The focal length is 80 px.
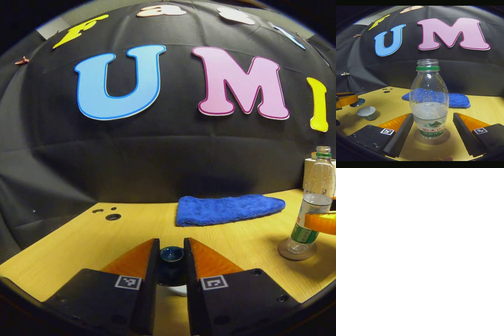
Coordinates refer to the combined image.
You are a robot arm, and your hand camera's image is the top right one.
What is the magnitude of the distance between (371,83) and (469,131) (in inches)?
30.11

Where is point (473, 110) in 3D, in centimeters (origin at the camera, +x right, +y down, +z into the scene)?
(20.8, 11.7, 23.3)

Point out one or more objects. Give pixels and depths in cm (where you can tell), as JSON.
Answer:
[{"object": "clear water bottle", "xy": [429, 104]}, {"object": "round coaster", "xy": [432, 141], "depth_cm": 12.6}, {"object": "open pale teacup", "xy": [367, 112]}, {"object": "lid", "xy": [358, 102]}]

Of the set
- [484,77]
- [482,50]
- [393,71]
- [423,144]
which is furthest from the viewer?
[393,71]

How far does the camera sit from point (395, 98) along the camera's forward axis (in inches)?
16.48

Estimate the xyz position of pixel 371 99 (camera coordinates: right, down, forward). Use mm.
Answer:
(-321, 101, 400)

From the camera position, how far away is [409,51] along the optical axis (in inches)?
17.35

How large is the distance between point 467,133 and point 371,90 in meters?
0.787

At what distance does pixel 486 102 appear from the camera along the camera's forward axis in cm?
26.6

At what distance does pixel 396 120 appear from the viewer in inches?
4.39

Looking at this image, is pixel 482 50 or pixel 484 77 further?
pixel 484 77

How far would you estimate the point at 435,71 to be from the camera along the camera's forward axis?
0.353 ft

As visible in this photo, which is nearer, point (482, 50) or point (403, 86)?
point (482, 50)

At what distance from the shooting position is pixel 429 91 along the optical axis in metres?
0.104

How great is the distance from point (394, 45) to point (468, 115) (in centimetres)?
62.0

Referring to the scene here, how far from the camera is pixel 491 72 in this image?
273 millimetres

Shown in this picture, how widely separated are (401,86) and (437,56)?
1.265ft

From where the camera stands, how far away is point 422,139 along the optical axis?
136 millimetres
